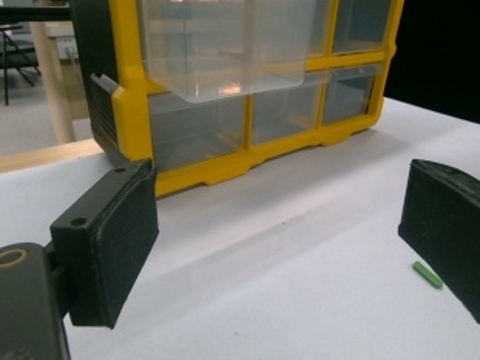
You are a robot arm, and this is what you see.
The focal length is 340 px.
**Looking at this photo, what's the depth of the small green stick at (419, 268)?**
27.0 centimeters

